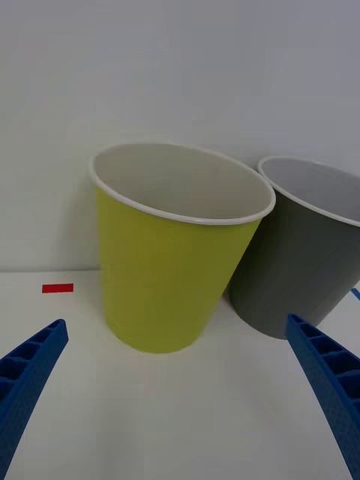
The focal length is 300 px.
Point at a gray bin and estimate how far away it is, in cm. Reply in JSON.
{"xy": [310, 249], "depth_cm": 35.1}
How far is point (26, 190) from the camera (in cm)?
40.2
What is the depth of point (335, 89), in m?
0.41
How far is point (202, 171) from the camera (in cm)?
41.4
